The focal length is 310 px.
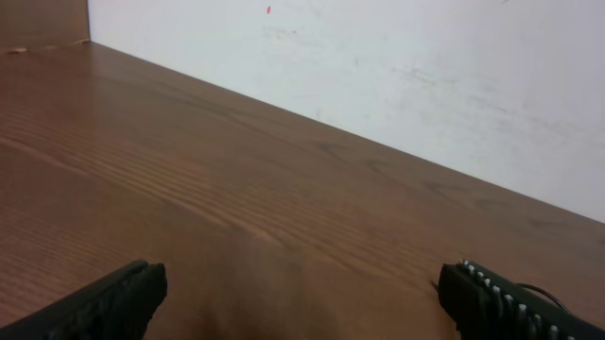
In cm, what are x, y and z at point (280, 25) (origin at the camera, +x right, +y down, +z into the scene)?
(-4.4, -25.8, 54.6)

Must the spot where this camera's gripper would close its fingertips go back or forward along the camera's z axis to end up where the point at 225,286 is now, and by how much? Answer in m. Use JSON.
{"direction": "forward", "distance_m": 0.171}

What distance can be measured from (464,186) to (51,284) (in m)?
0.600

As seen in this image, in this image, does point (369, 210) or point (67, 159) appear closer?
point (67, 159)

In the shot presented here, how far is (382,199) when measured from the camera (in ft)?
1.484

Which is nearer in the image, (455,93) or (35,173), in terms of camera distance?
(35,173)

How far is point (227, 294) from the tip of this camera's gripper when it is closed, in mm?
192

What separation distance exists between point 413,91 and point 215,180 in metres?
0.392

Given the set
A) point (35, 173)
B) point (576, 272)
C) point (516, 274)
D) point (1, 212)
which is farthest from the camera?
point (576, 272)

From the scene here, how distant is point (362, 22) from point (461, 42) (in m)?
0.168

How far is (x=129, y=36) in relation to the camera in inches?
23.79

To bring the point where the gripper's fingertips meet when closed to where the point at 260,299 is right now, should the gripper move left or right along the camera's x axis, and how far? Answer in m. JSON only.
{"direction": "left", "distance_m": 0.038}

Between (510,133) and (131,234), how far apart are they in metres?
0.626

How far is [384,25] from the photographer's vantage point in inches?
20.37

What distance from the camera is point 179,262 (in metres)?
0.272

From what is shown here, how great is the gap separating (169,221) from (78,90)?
30.9 centimetres

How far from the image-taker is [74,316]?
2.38 inches

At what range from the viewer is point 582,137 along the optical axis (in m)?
0.547

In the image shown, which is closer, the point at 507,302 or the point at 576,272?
the point at 507,302

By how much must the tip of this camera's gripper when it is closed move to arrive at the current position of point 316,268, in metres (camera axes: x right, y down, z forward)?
(0.012, 0.066, 0.217)

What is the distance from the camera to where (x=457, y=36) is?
0.505m

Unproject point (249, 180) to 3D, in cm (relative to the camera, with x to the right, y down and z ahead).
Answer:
(-7.2, 1.4, 39.8)

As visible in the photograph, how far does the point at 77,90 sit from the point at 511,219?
0.726 metres

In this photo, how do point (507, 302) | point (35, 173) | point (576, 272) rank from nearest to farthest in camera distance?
point (507, 302), point (35, 173), point (576, 272)

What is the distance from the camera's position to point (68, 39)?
57.4cm

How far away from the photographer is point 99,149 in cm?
36.4

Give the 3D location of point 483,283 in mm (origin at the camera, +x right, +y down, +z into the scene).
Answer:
(47, 30, 80)
